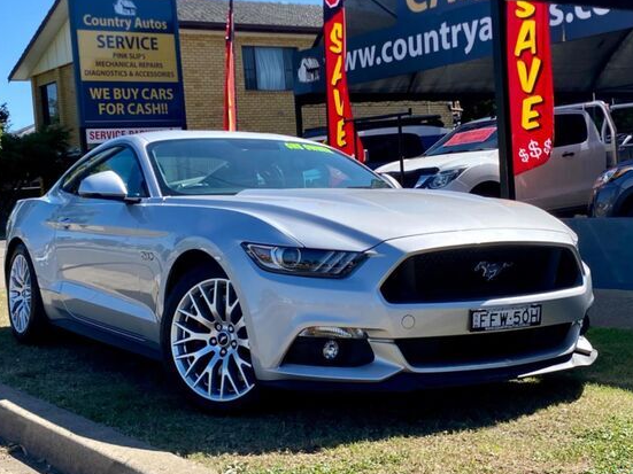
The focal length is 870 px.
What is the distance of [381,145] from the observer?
16985mm

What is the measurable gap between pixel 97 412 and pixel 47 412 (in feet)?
0.86

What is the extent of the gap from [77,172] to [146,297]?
1.94 m

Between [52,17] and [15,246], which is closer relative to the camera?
[15,246]

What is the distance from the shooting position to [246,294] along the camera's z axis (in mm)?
4189

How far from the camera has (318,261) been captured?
4.11 meters

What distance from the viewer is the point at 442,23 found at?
14.1m

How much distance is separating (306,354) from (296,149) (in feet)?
7.03

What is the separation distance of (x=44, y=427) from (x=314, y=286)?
1.57 metres

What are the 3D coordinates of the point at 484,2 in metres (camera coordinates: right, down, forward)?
(2.60, -3.63, 13.57)

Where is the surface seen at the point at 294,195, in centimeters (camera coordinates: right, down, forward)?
(-12, -23, 485)

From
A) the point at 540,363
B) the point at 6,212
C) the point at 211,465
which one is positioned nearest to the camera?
the point at 211,465

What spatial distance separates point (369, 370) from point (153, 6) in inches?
594

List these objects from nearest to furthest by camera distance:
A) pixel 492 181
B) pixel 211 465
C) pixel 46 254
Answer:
pixel 211 465
pixel 46 254
pixel 492 181

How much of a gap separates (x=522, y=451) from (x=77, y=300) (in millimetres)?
3278

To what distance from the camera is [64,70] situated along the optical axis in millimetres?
29634

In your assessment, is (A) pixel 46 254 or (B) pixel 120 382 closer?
(B) pixel 120 382

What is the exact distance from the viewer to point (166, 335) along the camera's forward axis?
184 inches

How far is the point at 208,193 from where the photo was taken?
5145mm

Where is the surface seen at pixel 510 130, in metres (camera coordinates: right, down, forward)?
(1.77, -0.98, 7.98)

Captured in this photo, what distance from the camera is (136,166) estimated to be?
5.58 m

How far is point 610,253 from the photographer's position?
24.5ft
